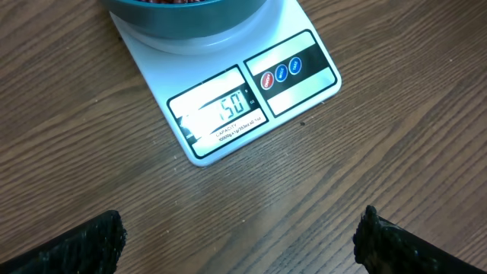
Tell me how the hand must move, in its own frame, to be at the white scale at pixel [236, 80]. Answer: Move 0.6 cm left, 2.4 cm up and 13.9 cm forward.
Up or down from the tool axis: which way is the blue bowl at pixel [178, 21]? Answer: To aim directly at the blue bowl at pixel [178, 21], the end effector must shift, in its own frame, up.
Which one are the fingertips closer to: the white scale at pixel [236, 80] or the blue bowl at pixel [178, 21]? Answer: The blue bowl, it's closer.
